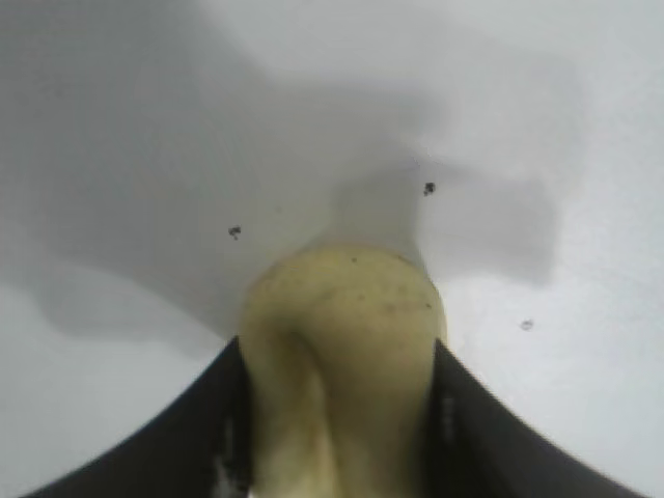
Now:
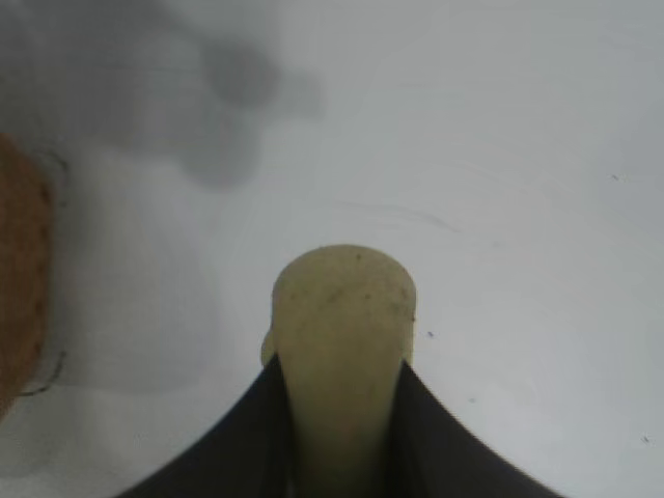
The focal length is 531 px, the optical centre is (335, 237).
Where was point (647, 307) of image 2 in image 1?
out of view
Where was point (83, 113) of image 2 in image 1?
out of view
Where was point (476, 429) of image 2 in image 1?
[545, 362]
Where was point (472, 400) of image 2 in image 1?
[536, 303]
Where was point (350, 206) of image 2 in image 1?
out of view
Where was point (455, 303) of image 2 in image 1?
[496, 65]
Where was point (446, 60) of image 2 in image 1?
out of view
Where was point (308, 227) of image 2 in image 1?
out of view
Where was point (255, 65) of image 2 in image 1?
out of view
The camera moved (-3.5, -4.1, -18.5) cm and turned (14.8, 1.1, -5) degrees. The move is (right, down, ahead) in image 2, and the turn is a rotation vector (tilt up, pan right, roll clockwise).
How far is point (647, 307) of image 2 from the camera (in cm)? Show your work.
Match in image 1: out of view, so can't triangulate
Depth ≈ 30.4 cm
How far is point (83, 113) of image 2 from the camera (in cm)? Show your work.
Match in image 1: out of view, so can't triangulate
Depth ≈ 30.5 cm
